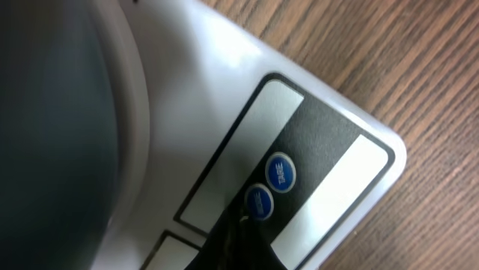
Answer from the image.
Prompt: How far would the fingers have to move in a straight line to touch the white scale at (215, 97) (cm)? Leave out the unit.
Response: 4.9

